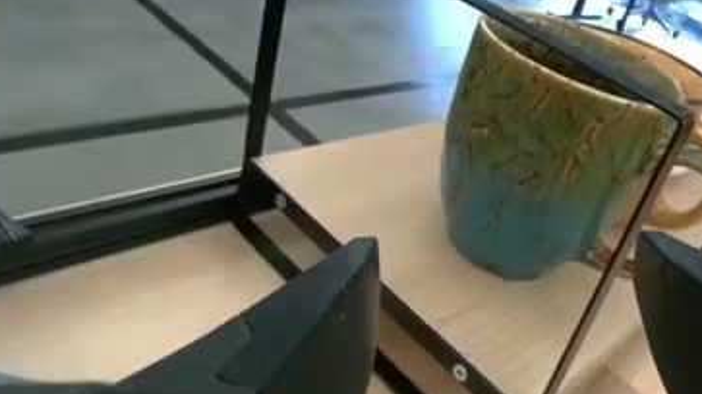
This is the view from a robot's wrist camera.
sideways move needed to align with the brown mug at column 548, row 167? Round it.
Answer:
3 centimeters right
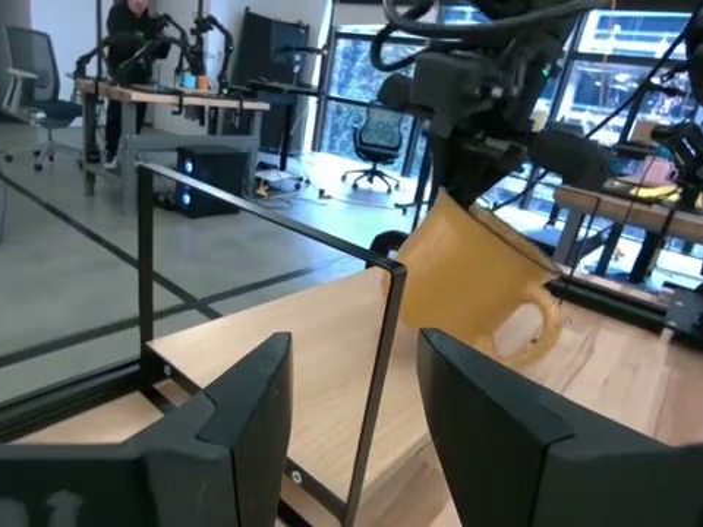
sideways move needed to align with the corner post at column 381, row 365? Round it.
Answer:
2 centimeters right
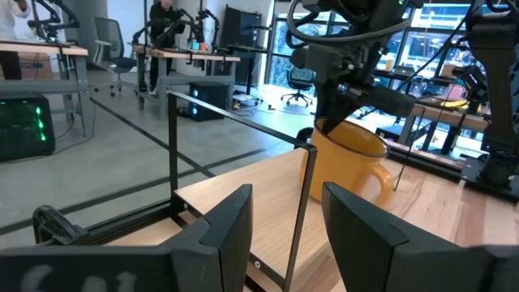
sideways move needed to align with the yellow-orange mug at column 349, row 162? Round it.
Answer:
10 centimeters right
